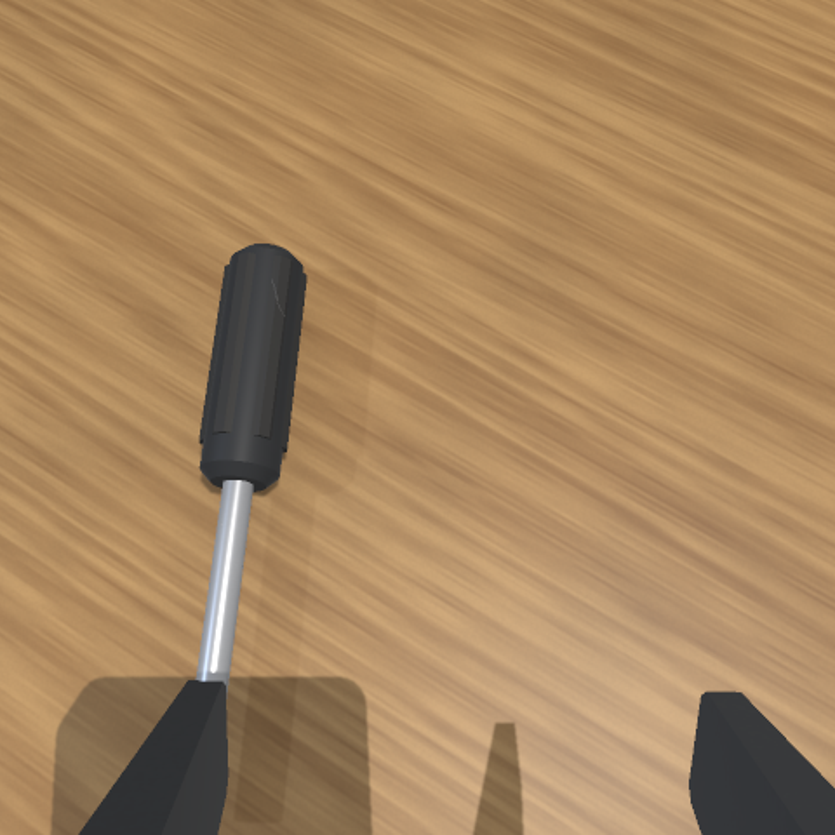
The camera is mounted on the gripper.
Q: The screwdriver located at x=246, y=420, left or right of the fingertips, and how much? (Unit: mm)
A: It's 46 mm left.
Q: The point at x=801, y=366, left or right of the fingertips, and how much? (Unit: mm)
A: It's 100 mm right.
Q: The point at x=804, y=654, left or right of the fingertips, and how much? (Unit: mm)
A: It's 89 mm right.
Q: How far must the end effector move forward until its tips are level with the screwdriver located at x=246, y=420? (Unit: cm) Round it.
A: That'd be 12 cm.
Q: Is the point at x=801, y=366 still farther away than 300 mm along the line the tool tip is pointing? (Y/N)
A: N
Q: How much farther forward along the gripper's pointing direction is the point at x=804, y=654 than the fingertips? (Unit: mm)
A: 98 mm or so.
